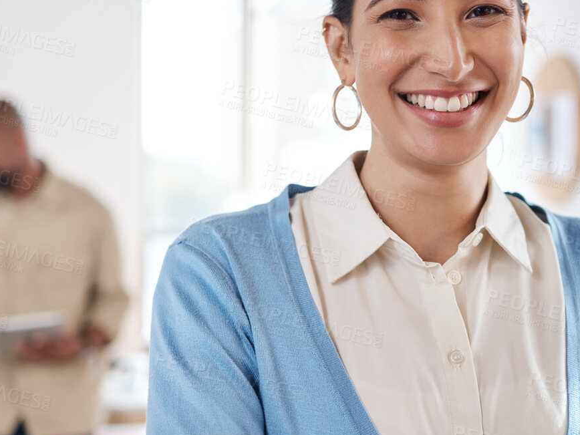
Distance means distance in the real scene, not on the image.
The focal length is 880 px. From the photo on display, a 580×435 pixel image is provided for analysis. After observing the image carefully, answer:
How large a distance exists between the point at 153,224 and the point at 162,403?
19.1 feet

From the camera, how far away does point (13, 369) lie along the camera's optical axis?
2578mm

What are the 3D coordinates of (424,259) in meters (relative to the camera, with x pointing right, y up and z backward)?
(0.18, -0.06, -1.19)

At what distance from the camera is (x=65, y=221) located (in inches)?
108

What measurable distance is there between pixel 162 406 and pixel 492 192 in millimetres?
540

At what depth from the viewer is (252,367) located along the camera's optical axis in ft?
3.57

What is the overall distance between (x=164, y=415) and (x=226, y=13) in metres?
5.94

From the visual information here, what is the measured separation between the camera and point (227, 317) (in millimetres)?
1094

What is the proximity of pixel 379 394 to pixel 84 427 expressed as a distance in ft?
5.80

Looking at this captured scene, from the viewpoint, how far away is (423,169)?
45.9 inches

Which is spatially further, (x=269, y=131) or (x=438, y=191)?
(x=269, y=131)

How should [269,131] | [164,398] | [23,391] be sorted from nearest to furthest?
1. [164,398]
2. [23,391]
3. [269,131]

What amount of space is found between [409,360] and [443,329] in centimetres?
6

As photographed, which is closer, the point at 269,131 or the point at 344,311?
the point at 344,311

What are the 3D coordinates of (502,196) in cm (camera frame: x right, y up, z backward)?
(30, 3, -125)

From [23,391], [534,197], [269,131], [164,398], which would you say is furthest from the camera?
[269,131]

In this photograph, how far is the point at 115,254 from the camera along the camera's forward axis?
2843 mm

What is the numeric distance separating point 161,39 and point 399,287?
5.80 metres

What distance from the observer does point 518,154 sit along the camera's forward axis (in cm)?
440

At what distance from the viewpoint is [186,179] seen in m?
6.83

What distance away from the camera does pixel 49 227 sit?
2.72m

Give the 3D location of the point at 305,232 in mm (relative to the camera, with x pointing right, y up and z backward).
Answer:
(20, -20, -1188)
